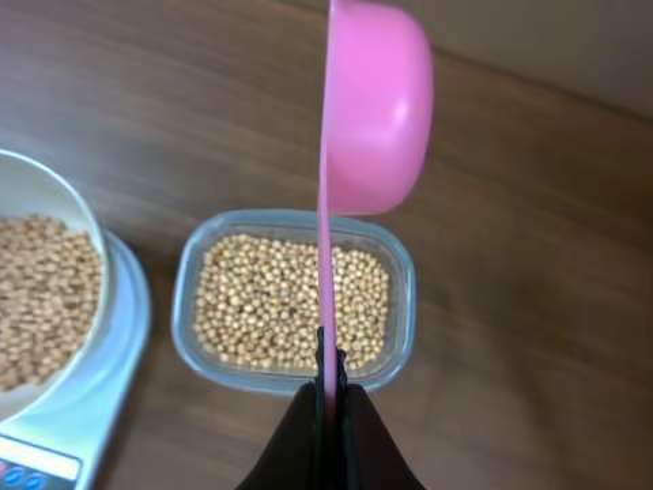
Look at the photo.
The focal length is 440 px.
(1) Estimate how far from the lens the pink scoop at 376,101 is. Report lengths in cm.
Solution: 11.8 cm
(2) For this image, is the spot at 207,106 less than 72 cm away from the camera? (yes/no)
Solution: yes
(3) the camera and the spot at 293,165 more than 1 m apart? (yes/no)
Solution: no
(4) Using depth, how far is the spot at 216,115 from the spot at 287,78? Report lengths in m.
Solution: 0.074 m
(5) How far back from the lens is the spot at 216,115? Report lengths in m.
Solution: 0.396 m
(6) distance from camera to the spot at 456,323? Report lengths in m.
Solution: 0.373 m
